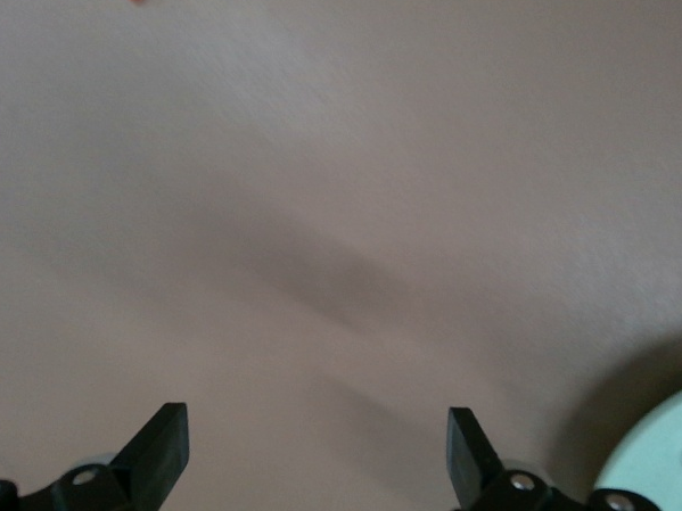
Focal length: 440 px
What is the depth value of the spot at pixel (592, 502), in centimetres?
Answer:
9.5 cm
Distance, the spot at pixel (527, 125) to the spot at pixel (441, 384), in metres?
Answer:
0.133 m
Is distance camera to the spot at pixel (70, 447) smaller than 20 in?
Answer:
yes
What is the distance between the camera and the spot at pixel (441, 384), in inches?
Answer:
8.9 in
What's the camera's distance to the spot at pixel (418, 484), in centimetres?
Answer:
23.5 cm
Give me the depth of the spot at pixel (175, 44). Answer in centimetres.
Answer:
22.3 cm
